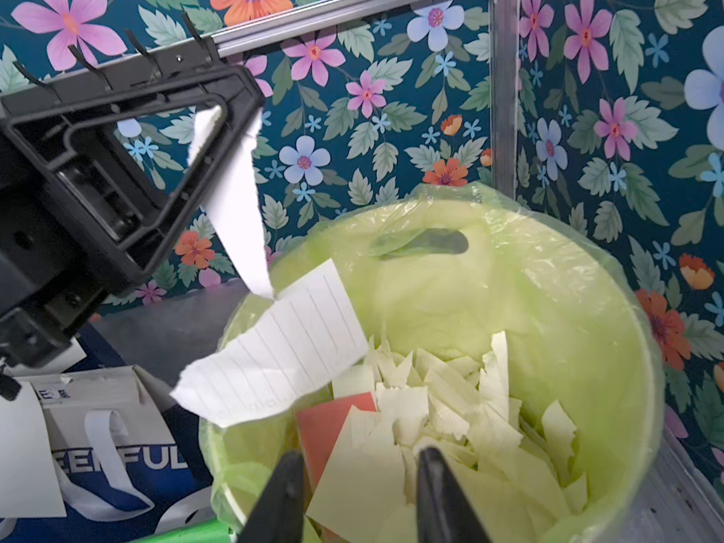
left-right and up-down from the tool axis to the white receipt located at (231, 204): 1.7 in left and 1.1 in up
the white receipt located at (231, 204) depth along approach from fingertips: 3.2 in
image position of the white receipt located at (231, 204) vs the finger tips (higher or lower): higher
